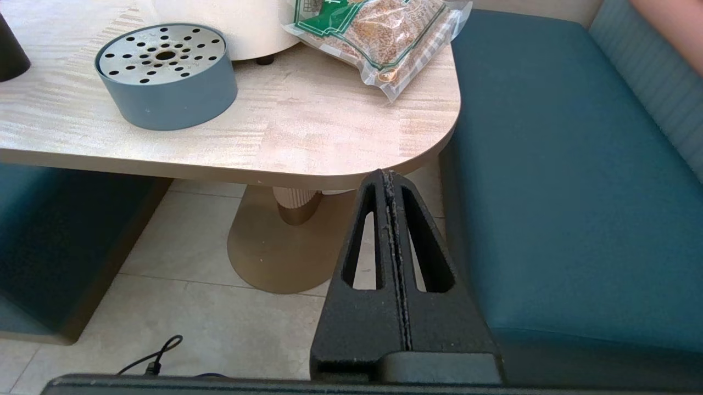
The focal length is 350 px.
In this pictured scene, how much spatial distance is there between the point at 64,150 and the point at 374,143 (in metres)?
0.277

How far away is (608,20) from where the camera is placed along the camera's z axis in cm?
107.0

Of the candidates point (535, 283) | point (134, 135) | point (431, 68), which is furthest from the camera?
point (535, 283)

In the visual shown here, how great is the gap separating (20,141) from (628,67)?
4.309 ft

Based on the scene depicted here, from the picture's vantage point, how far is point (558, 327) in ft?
1.758

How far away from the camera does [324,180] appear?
1.032ft

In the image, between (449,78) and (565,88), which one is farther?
(565,88)

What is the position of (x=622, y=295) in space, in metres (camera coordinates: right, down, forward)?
(0.435, 0.150, 0.558)

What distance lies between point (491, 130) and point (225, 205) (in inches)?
32.42

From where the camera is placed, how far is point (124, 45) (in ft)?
1.147

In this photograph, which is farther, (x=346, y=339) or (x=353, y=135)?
(x=353, y=135)

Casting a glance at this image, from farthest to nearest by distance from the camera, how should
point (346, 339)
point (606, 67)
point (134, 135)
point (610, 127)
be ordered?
point (606, 67)
point (610, 127)
point (134, 135)
point (346, 339)

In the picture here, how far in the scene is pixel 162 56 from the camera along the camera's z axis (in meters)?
0.346

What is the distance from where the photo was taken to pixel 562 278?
0.573m

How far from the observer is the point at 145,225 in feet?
3.545

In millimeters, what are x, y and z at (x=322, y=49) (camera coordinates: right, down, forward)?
(-32, -165, 381)

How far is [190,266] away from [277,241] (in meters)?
0.253

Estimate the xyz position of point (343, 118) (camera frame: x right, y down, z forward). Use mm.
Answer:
(-8, -81, 341)

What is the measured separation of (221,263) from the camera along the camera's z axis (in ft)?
3.319

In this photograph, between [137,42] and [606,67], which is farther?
[606,67]

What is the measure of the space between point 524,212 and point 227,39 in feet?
1.887

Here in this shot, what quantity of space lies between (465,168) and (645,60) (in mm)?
628

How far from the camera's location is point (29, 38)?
0.444 m
